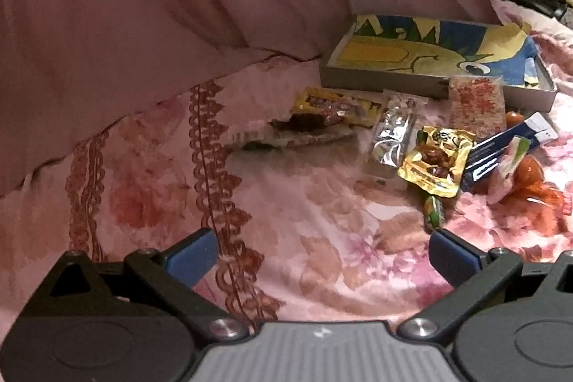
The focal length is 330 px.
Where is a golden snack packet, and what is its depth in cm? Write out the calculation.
Location: (434, 166)
Edge pixels: (411, 150), (464, 168)
Span in the image = √((464 − 411)² + (168 − 150)²) = 56 px
Real span ≈ 6.0 cm
Distance = focal length × real span / span in the image = 330 × 6.0 / 56 = 35.4 cm
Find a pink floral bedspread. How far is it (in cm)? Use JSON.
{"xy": [315, 241], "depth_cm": 29.1}
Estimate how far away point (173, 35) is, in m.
0.534
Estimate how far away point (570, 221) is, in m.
0.288
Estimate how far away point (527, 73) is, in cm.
47.0
